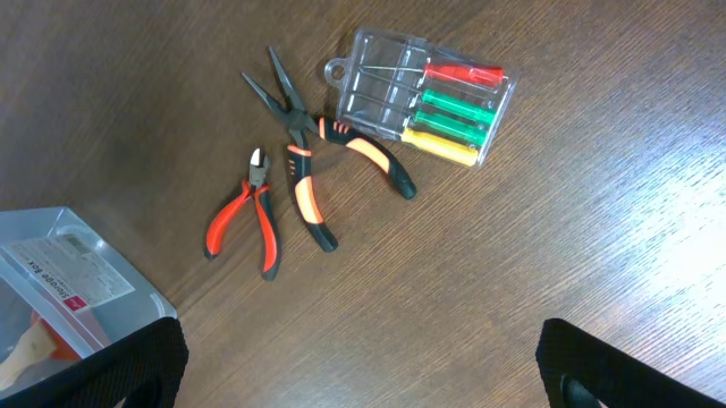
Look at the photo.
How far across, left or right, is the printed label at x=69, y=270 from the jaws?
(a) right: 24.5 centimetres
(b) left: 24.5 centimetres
b
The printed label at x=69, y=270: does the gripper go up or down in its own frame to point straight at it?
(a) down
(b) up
a
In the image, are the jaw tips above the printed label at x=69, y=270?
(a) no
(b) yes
a
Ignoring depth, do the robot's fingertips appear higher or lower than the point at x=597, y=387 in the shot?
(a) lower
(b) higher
b
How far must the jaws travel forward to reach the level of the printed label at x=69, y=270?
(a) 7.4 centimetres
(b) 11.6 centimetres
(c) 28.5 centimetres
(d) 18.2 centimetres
d
